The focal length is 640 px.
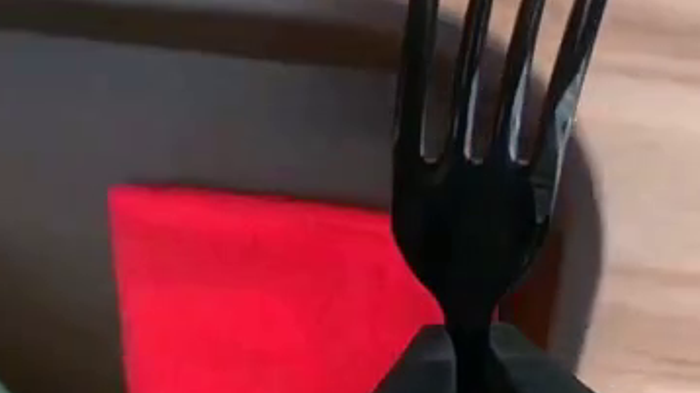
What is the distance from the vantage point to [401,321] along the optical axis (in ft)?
0.59

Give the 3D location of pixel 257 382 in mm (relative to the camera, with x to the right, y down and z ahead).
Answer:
(-29, 59, 198)

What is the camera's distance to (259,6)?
0.15 meters

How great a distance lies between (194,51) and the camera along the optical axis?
17.7cm

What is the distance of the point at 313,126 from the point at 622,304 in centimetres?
10.2

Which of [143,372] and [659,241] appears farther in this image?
[143,372]

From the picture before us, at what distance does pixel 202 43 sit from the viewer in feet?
0.57

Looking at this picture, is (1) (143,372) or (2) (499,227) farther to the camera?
(1) (143,372)

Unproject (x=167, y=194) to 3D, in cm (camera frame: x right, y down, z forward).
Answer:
(-5.3, 0.0, 19.2)

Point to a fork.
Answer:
(497,120)

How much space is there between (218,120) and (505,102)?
108 millimetres

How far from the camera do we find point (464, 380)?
89mm

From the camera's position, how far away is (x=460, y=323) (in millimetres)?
99

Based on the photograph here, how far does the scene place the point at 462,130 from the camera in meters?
0.10

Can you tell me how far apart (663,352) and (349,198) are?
0.338ft

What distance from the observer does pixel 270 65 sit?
174 millimetres

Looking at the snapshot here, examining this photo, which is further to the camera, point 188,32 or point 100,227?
point 100,227

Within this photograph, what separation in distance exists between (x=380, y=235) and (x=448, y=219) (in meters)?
0.08

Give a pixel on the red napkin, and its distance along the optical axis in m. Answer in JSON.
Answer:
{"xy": [261, 327], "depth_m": 0.192}
